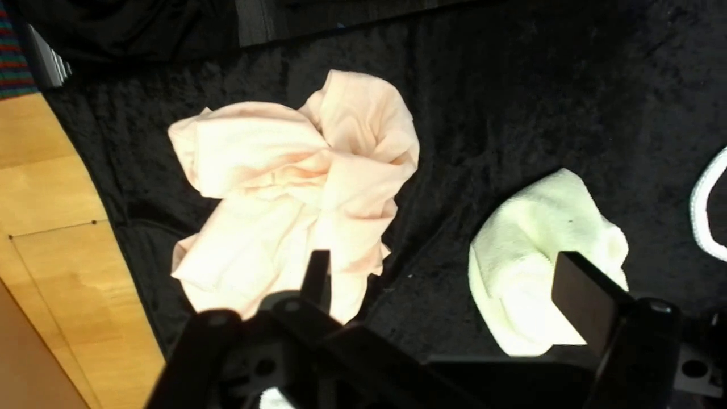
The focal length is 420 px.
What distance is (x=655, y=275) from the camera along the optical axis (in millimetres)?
472

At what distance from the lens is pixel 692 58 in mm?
398

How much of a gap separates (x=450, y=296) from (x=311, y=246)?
0.176 metres

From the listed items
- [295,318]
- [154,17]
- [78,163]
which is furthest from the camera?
[154,17]

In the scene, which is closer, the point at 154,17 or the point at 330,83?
the point at 330,83

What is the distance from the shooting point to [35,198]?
464mm

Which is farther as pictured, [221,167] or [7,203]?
[7,203]

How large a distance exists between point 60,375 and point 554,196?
2.092 ft

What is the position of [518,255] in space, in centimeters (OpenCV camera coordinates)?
(15.1, 4.8, 41.2)

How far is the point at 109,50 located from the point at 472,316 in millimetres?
1316

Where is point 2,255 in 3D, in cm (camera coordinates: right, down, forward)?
(-42.6, 5.7, 48.9)

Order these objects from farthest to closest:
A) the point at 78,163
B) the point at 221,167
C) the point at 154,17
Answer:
the point at 154,17, the point at 78,163, the point at 221,167

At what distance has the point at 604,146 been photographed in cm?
42.8

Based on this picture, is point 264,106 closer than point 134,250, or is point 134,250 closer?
point 264,106

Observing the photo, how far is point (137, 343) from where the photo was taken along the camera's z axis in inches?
20.75

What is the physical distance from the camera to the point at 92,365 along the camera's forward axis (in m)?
0.543

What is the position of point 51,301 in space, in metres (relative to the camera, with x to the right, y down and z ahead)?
(-0.384, 0.116, 0.510)

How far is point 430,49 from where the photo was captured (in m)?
0.401

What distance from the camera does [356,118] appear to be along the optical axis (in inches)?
16.09

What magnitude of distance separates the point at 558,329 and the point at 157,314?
1.514 feet

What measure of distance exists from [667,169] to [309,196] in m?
0.371

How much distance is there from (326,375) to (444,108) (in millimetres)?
364

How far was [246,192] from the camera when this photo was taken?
1.340 feet
